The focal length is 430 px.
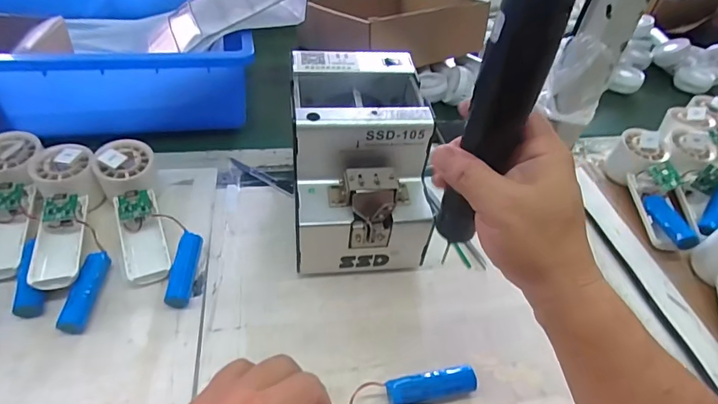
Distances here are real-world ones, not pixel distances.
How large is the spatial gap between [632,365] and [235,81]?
485mm

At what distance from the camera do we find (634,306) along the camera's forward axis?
43.2 cm

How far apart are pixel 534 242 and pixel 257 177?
0.346 m

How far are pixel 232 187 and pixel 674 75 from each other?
818 mm

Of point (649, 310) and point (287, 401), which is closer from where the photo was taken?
point (287, 401)

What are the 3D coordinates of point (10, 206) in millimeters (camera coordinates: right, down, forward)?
(-336, 4, 417)

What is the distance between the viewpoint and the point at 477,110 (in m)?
0.281

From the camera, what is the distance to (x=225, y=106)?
54.9 cm

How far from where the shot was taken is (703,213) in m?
0.497

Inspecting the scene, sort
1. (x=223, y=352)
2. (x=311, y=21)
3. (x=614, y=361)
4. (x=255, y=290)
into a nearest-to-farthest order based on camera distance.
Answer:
(x=614, y=361) → (x=223, y=352) → (x=255, y=290) → (x=311, y=21)

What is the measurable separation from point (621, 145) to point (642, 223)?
0.332ft

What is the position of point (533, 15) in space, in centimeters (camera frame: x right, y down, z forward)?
(9.3, -10.0, 23.1)

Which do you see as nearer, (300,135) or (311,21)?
(300,135)

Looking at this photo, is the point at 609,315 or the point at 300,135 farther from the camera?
the point at 300,135

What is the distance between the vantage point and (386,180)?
384 mm

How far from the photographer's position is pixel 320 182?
40.4cm

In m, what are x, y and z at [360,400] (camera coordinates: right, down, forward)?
(0.001, 0.161, 0.350)

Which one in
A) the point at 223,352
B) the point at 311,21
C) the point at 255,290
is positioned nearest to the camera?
the point at 223,352

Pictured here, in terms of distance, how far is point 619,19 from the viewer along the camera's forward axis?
470 millimetres

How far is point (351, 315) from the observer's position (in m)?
0.406

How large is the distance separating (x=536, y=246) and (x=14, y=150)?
1.624 feet

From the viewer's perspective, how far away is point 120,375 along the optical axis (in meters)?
0.349

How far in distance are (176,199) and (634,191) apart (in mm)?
537
